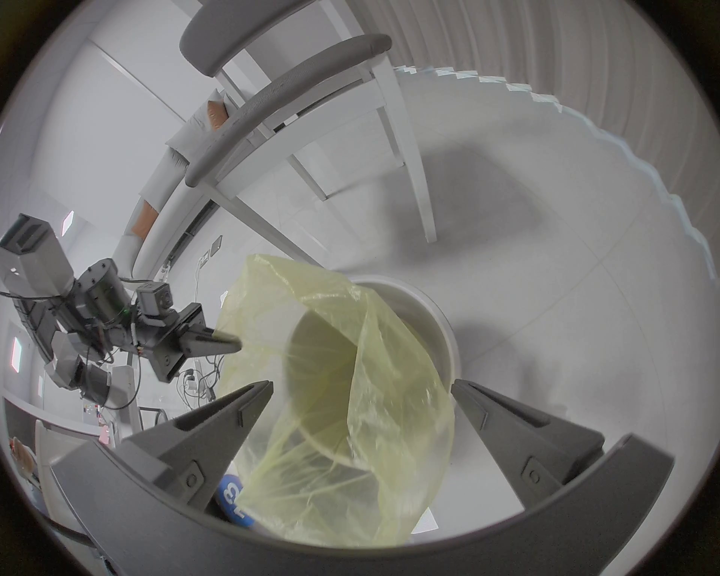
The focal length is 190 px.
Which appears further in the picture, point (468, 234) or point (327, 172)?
point (327, 172)

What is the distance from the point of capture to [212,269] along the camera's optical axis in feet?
3.44

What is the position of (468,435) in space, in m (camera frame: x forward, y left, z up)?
(0.301, -0.219, -0.295)

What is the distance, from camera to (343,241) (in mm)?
627

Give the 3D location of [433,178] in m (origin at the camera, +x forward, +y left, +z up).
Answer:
(0.564, -0.242, 0.361)

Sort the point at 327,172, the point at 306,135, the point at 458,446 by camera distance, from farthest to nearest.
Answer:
the point at 327,172
the point at 458,446
the point at 306,135

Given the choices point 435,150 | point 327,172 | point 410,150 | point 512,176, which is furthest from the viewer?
point 327,172

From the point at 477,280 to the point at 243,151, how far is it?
179.5cm

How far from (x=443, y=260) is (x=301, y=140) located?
0.40 m

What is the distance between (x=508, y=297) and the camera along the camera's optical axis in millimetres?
361

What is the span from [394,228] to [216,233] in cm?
138.9

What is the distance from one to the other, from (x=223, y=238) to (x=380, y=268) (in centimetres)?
117.4

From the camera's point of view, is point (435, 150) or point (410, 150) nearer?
point (410, 150)

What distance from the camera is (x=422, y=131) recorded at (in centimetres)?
68.5

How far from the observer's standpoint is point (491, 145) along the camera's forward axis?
51.2 centimetres

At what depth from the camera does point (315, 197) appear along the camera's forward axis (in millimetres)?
804

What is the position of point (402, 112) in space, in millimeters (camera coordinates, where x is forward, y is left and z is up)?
(212, -60, 245)

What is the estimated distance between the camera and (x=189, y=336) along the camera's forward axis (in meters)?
0.17

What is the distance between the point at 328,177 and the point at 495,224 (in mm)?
723

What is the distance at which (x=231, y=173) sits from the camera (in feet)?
0.84

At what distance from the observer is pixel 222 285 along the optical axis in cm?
90.8

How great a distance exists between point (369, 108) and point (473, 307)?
0.41 meters

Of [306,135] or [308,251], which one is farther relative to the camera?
[308,251]
